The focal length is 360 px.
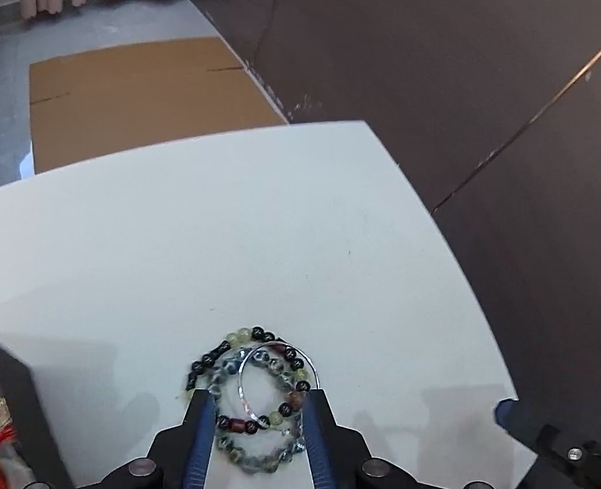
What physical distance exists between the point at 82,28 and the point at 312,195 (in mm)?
1332

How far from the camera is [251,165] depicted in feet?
0.867

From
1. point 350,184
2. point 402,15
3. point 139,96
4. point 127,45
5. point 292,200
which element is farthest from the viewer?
point 127,45

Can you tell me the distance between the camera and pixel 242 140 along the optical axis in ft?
0.901

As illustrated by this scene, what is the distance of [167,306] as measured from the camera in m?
0.189

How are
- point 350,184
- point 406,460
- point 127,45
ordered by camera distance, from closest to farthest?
point 406,460 → point 350,184 → point 127,45

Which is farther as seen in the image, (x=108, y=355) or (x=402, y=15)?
(x=402, y=15)

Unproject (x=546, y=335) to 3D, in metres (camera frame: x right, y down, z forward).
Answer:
(0.457, 0.139, 0.528)

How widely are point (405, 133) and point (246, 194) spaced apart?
0.565 metres

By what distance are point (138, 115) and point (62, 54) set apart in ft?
1.512

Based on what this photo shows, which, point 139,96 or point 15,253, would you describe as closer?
point 15,253

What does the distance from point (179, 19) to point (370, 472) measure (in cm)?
154.6

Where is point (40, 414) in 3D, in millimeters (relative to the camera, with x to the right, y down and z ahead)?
(-125, 78, 124)

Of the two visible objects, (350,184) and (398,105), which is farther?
(398,105)

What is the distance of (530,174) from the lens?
509mm

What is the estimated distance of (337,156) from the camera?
305 mm

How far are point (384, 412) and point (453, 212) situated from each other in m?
0.547

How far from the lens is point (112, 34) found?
1000 millimetres

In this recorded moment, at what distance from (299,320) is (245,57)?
113.8 cm

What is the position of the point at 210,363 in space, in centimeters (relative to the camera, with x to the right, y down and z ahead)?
(-4.8, 6.3, 17.9)

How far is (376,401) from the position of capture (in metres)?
0.208

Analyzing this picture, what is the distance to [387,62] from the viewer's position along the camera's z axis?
2.247ft

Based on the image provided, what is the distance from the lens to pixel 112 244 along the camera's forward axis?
193 millimetres
